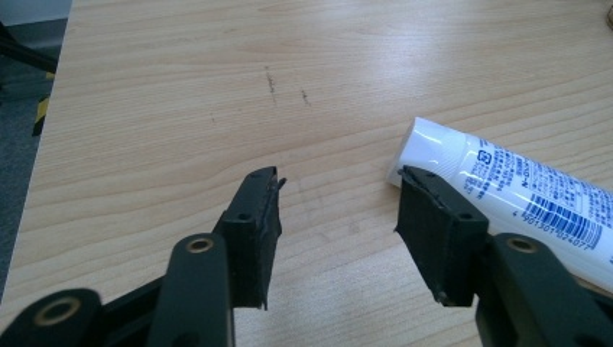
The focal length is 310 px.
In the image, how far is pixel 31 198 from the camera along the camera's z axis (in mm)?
174

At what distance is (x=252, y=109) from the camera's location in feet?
0.696

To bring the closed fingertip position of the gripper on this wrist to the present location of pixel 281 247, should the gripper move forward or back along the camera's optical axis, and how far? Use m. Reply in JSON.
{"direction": "forward", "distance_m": 0.044}

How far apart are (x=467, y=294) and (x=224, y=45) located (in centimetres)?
24.5

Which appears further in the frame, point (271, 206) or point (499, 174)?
point (499, 174)

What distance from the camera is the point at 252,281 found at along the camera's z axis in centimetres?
7.6

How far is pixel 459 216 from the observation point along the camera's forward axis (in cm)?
7.3

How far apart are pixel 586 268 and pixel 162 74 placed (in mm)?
275

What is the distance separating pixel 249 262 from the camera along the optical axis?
7.4cm

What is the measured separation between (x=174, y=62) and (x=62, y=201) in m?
0.126

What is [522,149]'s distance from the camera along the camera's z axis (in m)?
0.194

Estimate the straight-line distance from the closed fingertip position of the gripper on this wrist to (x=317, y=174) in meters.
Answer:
0.070

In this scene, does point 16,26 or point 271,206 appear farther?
point 16,26

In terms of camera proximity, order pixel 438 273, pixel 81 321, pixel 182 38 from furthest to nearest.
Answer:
pixel 182 38
pixel 438 273
pixel 81 321

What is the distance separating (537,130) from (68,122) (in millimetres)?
308

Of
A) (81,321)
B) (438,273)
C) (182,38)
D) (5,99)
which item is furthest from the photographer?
(5,99)

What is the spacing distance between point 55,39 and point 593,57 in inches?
61.67

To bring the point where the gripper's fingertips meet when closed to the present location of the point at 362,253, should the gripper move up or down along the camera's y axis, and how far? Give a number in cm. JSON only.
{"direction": "down", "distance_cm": 3.2}

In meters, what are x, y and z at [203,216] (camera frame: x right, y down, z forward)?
(-0.056, 0.023, 0.168)

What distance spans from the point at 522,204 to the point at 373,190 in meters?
0.070

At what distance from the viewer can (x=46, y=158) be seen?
0.189m

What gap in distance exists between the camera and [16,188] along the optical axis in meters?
1.057

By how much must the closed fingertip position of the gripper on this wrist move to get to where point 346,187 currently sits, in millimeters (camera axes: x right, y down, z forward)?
(13, 0, 64)

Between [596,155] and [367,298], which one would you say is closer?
[367,298]

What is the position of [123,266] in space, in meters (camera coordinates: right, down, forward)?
(-0.090, 0.045, 0.152)

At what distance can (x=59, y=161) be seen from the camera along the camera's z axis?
0.188 metres

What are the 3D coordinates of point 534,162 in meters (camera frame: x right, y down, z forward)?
(0.108, -0.005, 0.148)
